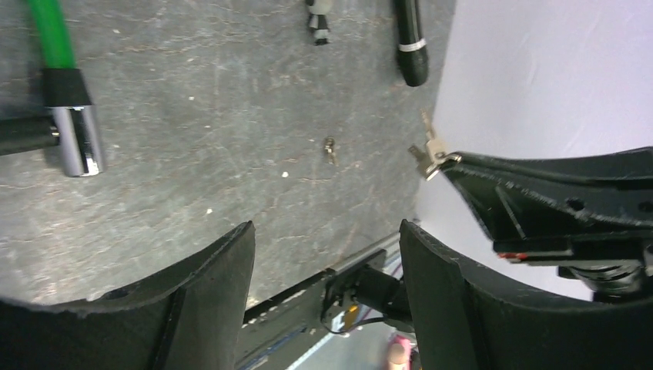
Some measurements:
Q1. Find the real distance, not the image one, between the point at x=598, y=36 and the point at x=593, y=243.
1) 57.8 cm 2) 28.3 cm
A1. 1

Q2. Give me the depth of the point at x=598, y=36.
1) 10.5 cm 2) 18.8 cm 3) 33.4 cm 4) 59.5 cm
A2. 4

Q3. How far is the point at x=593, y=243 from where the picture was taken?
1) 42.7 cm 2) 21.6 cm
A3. 2

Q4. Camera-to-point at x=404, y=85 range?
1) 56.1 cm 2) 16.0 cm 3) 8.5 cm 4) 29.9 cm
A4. 1

